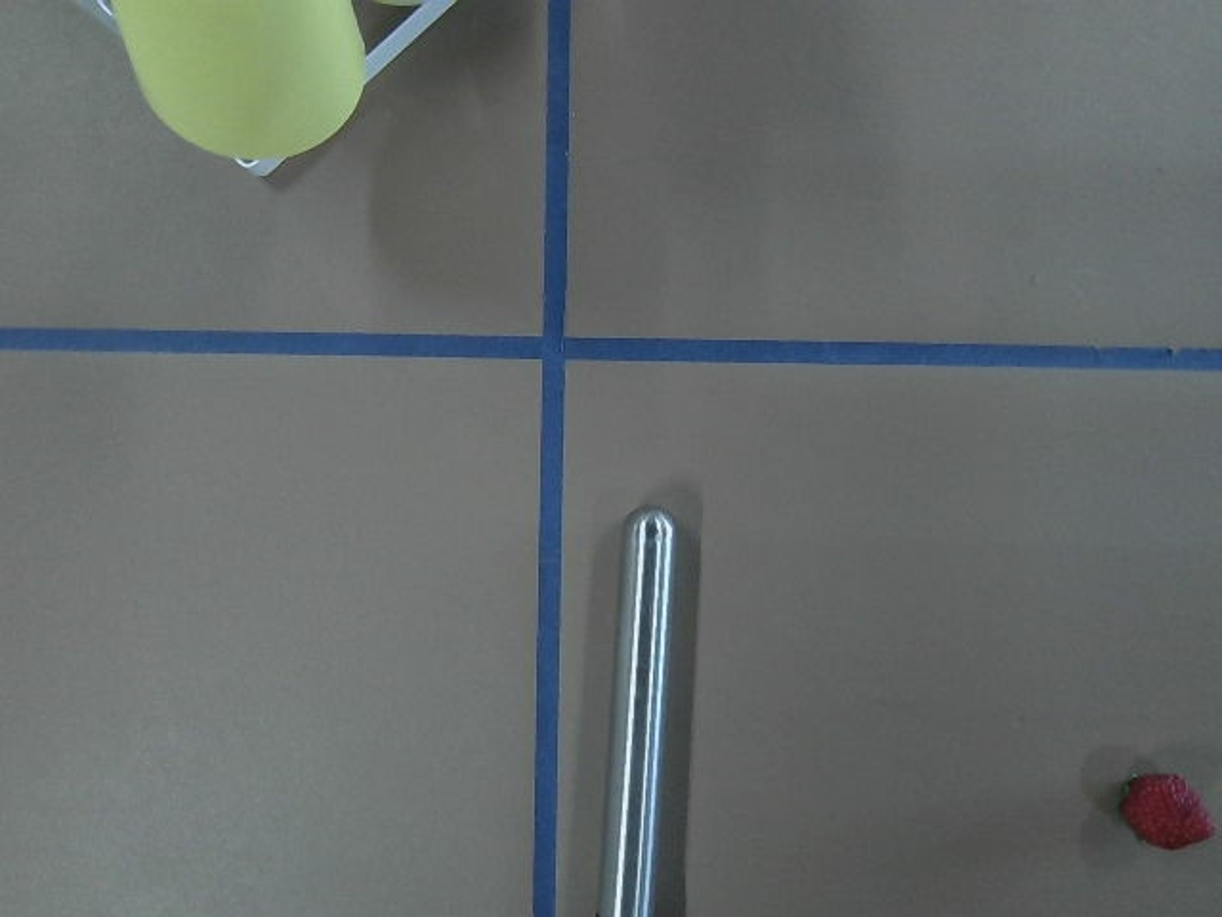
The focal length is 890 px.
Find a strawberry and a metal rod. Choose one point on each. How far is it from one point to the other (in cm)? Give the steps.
Strawberry: pixel (1165, 810), depth ≈ 36.1 cm
Metal rod: pixel (646, 600), depth ≈ 37.0 cm
Difference in the image plane ≈ 22.8 cm
Depth difference = 37.0 − 36.1 = 0.9 cm
Total distance = √(difference in the image plane² + depth difference²) = √(22.8² + 0.9²) = 22.8 cm
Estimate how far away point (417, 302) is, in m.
0.38
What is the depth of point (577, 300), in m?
0.38
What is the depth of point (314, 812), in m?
0.39
